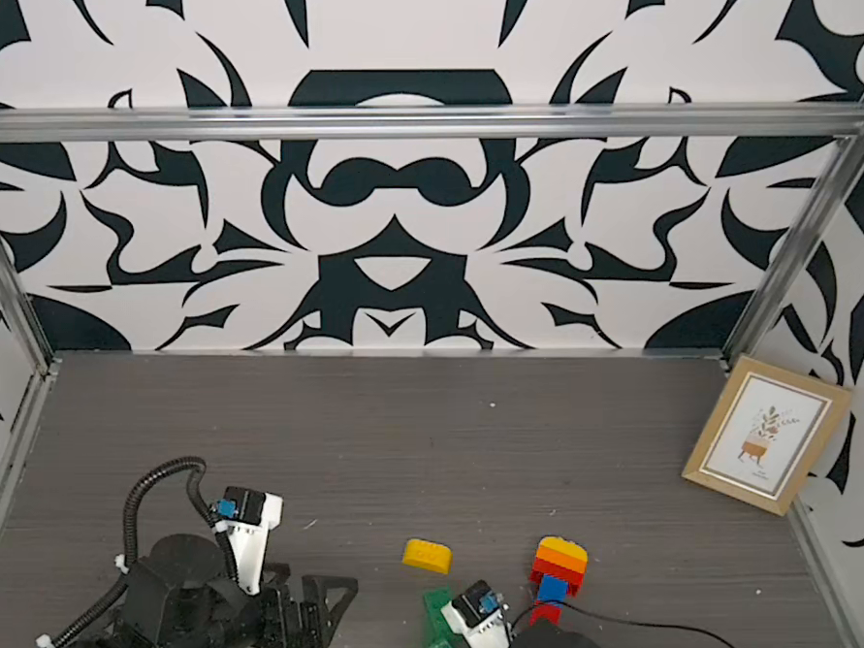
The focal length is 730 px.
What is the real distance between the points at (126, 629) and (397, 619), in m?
0.453
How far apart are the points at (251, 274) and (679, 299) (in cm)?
68.8
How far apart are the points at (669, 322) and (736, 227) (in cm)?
19.0
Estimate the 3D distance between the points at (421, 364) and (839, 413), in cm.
60.9
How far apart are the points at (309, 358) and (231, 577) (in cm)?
69.0
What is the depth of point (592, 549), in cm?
97.7
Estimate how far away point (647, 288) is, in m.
1.180
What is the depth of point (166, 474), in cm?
51.7
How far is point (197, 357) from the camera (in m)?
1.231
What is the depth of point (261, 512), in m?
0.662
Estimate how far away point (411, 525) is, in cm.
103.7
